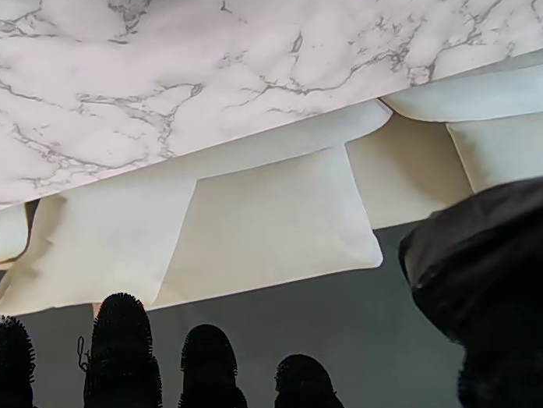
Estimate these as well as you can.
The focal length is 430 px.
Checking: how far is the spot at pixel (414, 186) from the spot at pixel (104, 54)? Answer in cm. ~39.0 cm
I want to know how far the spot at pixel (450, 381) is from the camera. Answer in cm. ~46.1 cm
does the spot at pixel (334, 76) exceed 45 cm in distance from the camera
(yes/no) no
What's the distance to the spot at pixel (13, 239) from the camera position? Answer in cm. ~44.7 cm
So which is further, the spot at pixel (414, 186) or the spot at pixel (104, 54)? the spot at pixel (414, 186)
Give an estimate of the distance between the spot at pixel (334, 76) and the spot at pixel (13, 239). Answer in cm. ~38.3 cm
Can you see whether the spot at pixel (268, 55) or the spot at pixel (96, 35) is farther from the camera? the spot at pixel (268, 55)
